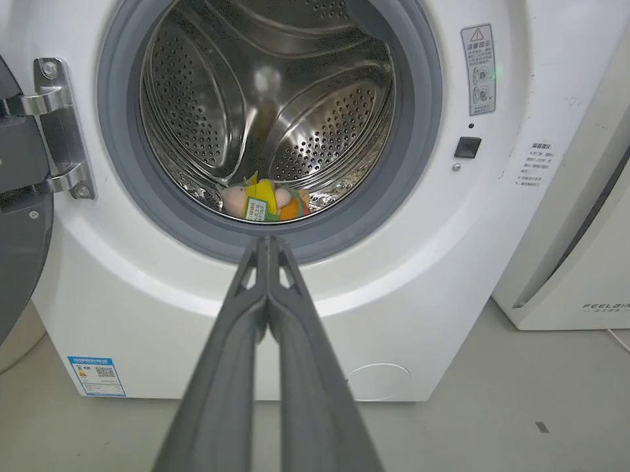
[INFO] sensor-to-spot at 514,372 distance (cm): 72.0
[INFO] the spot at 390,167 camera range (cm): 37.7
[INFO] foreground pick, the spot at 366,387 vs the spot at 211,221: spot at 211,221
